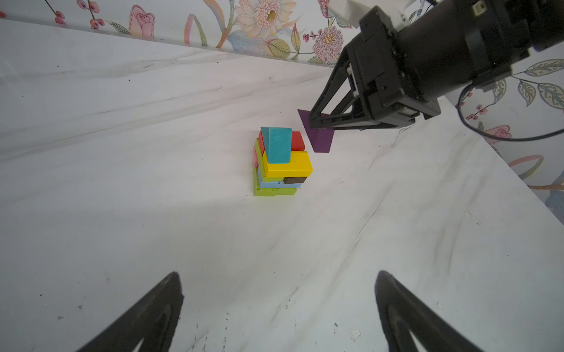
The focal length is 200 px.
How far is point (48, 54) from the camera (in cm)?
32.4
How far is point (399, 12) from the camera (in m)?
0.15
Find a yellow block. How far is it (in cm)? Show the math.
Pixel: (298, 167)
Edge pixels: (263, 164), (310, 163)
Span in the image = sqrt((310 - 263)^2 + (164 - 163)^2) = 47 px
True span: about 6.3 cm
Depth = focal length * true span / span in the image = 200 * 6.3 / 47 = 26.8 cm
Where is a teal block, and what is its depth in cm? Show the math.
Pixel: (277, 136)
Edge pixels: (264, 145), (291, 145)
Span in the image = 291 - 264 = 27 px
True span: about 3.3 cm
Depth = focal length * true span / span in the image = 200 * 3.3 / 27 = 24.4 cm
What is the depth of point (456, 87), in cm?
13.9
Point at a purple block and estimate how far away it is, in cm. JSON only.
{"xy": [318, 133], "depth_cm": 23.6}
